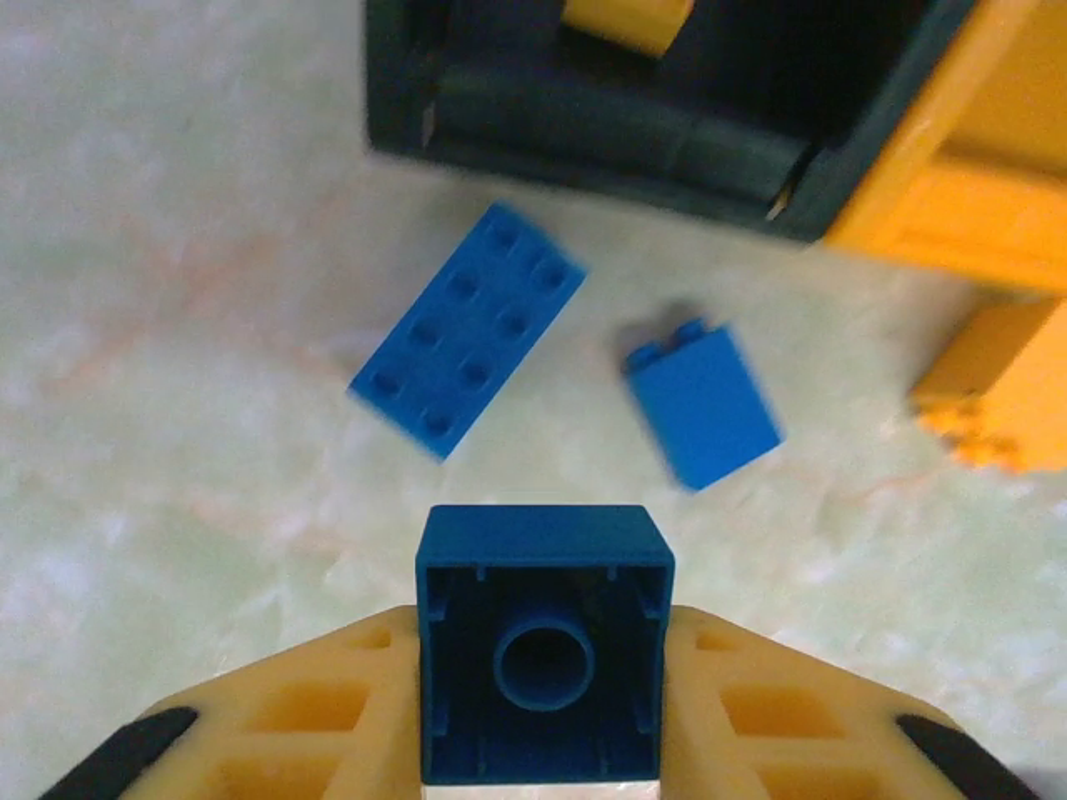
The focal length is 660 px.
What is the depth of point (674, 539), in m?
0.199
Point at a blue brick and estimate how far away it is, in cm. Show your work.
Pixel: (542, 599)
Opposite edges: (422, 645), (662, 645)
Span in the image = 662 - 422 = 240 px
True span: about 2.9 cm
Depth = focal length * true span / span in the image = 660 * 2.9 / 240 = 8.0 cm
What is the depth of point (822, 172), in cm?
15.6
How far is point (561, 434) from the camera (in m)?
0.195
